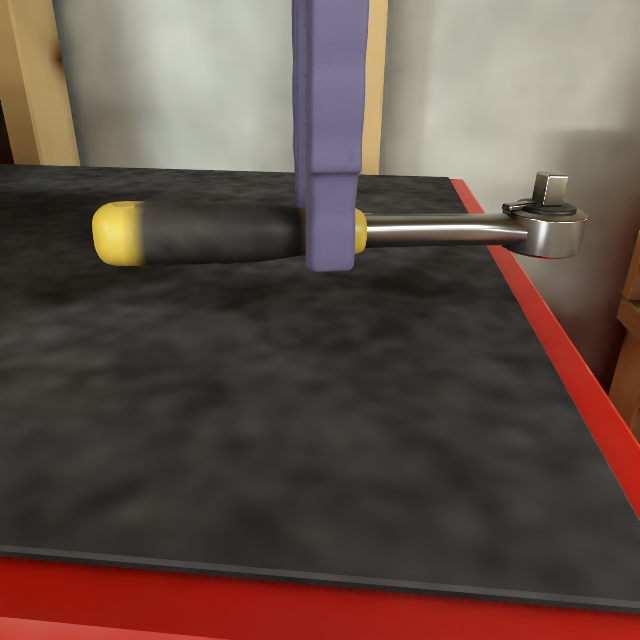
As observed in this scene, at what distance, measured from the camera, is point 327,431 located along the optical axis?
18.3cm

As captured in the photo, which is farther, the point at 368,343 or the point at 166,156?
the point at 166,156

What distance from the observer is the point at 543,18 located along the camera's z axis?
2.070ft

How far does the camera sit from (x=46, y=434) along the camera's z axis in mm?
180

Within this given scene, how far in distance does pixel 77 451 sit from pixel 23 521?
0.029 metres

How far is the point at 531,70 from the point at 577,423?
1.944 ft

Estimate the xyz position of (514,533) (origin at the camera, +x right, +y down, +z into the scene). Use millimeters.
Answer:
(51, 56, 145)

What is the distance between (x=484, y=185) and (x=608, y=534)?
2.068 ft

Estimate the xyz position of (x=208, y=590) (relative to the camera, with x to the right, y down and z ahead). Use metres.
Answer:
(-0.027, 0.065, 0.133)

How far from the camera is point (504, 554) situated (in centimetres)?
13.9

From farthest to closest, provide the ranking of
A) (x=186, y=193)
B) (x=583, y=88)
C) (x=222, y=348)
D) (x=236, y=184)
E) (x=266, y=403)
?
(x=583, y=88) → (x=236, y=184) → (x=186, y=193) → (x=222, y=348) → (x=266, y=403)

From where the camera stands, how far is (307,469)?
16.6cm

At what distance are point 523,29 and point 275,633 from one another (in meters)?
0.696

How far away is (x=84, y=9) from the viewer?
0.672m

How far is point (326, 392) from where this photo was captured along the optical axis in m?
0.204

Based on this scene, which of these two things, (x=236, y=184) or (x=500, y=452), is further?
(x=236, y=184)

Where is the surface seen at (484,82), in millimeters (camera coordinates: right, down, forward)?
(196, -284, 665)

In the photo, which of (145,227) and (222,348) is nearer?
(145,227)

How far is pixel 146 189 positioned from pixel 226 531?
1.365 ft

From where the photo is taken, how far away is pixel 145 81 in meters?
0.701

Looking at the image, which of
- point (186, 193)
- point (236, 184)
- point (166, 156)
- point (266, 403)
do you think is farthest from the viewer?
point (166, 156)

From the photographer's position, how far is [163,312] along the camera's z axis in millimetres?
265

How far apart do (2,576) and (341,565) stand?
83 millimetres
